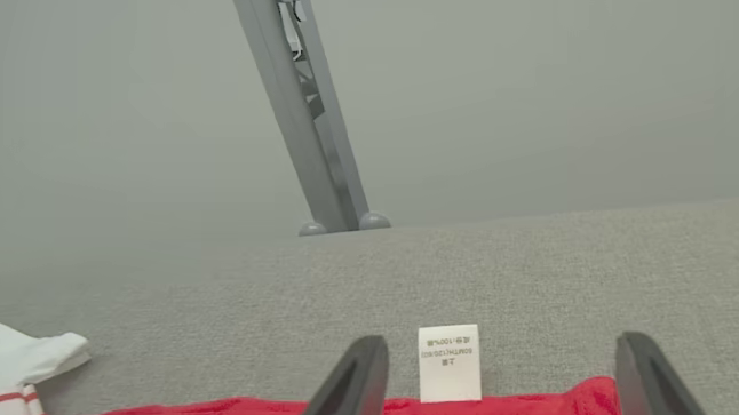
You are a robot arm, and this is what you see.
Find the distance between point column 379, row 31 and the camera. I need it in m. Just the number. 0.615
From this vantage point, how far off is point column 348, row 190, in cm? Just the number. 71.5
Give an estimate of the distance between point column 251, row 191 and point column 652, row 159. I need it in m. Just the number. 0.469
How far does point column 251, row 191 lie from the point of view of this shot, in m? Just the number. 0.734
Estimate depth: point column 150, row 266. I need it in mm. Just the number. 432
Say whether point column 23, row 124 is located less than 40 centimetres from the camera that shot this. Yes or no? No
